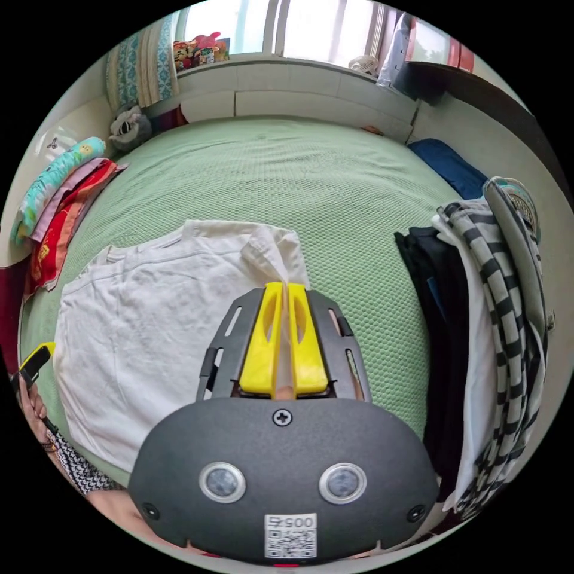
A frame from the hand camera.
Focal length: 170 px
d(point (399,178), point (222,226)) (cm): 57.7
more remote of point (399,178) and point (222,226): point (399,178)
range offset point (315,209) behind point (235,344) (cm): 19.8
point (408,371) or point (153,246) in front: point (408,371)
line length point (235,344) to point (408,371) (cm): 22.5
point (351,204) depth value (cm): 29.0
